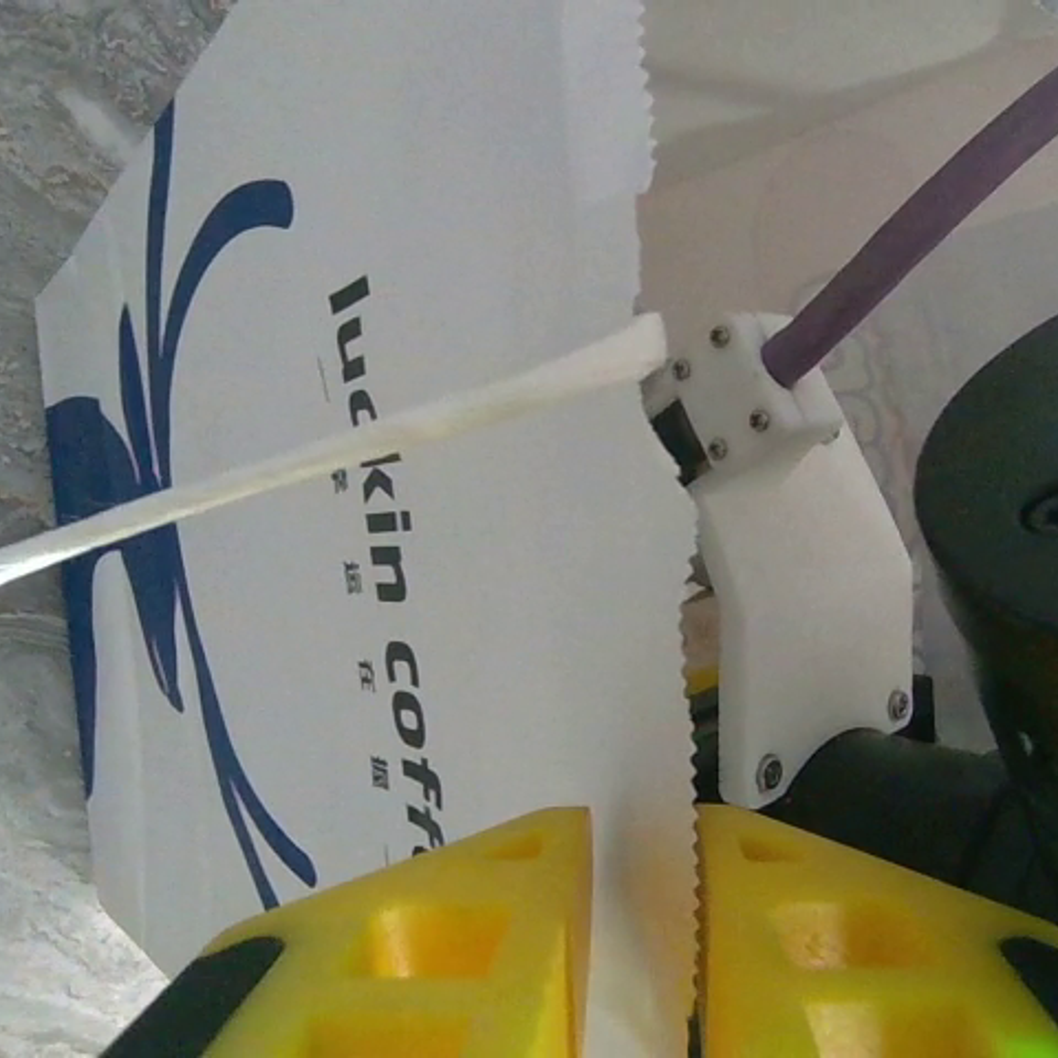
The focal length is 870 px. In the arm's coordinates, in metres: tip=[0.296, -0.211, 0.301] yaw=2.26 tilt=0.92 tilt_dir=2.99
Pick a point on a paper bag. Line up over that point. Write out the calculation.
Paper bag: at (340, 673)
Spot straight below the gripper: (391, 787)
Gap right in the picture ≈ -0.005 m
Gap up in the picture ≈ 0.017 m
Picture right, in the arm's axes = (cos(yaw), sin(yaw)) = (cos(2.26), sin(2.26)) = (-0.636, 0.772)
Picture up, in the arm's axes = (-sin(yaw), cos(yaw)) = (-0.772, -0.636)
Move = gap right × picture right + gap up × picture up = -0.005 × (-0.636, 0.772) + 0.017 × (-0.772, -0.636) = (-0.010, -0.015) m
Target = tip + move = (0.296, -0.211) + (-0.010, -0.015) = (0.286, -0.226) m
Distance to move = √((-0.010)² + (-0.015)²) = 0.018 m
Lined up before the move (within 0.02 m)? 0.018 < 0.02, so yes
